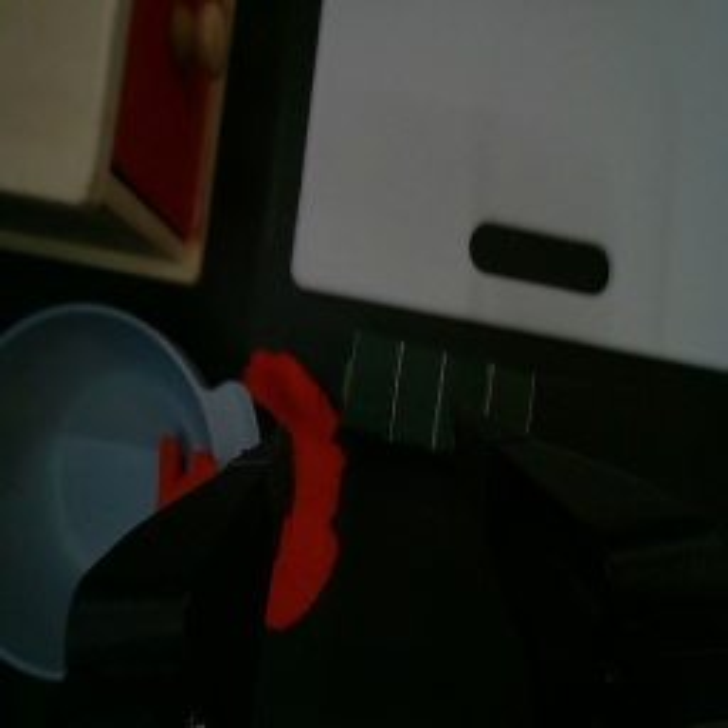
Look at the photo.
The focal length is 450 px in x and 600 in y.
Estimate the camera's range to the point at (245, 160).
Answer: About 10.1 in
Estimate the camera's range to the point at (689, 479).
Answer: About 9.9 in
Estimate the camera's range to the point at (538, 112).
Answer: About 10.3 in
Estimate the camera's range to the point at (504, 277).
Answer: About 9.9 in
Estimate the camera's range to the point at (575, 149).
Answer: About 10.3 in
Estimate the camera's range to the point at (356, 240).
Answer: About 9.8 in
